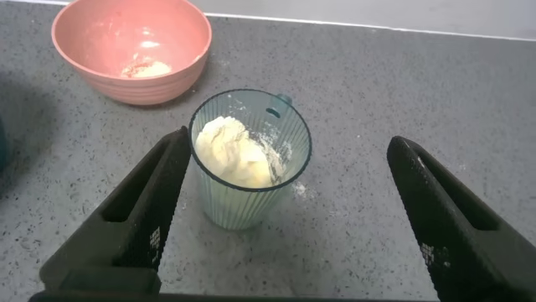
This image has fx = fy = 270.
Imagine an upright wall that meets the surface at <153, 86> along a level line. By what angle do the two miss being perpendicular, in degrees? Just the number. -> 77
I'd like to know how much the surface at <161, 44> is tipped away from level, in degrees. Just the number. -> 49
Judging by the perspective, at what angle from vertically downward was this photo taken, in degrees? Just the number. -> 35
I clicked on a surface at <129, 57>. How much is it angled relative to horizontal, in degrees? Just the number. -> 28
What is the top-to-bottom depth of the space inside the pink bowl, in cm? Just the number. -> 6.5
